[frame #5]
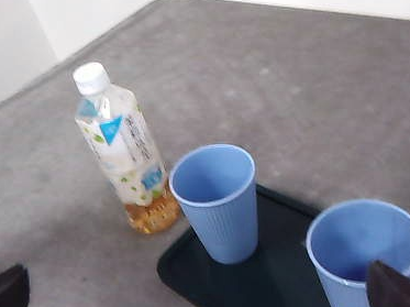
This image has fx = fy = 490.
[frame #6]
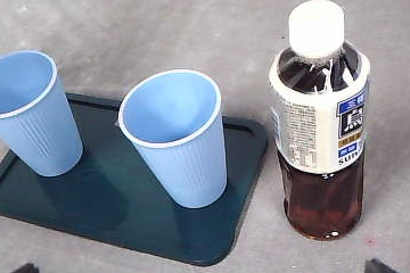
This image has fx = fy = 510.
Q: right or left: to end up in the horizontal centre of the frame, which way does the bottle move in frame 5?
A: Right.
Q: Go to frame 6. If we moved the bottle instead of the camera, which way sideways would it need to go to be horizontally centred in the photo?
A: Left.
